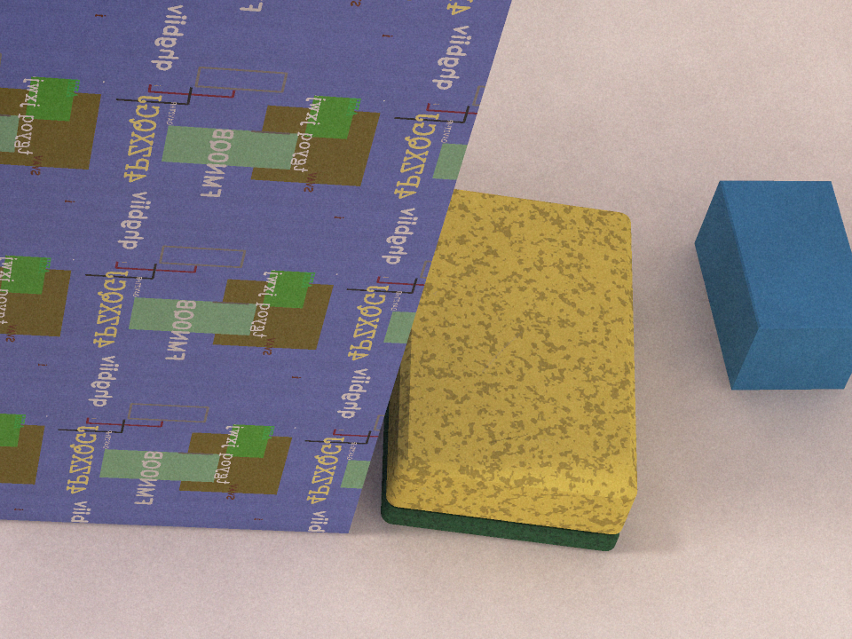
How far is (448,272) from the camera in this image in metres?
0.766

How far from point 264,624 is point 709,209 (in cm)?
16.4

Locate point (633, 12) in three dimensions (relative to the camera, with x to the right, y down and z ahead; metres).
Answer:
(0.055, -0.081, 0.864)

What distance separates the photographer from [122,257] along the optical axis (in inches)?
25.87

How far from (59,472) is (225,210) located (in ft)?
0.314

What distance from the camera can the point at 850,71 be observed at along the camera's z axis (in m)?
0.867

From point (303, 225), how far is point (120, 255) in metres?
0.037

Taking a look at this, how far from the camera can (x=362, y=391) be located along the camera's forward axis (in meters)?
0.700

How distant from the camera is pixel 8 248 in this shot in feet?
2.139

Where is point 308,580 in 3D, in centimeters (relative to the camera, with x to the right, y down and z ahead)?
(-2.6, 5.9, 73.4)

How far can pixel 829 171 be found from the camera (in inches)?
33.17

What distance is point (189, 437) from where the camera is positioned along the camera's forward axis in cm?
70.8

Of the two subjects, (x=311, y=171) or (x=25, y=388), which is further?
(x=25, y=388)

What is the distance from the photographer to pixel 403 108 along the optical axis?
62.8 cm

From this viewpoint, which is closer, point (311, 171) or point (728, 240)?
point (311, 171)

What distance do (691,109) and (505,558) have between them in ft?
0.511

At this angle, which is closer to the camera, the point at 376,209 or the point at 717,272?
the point at 376,209
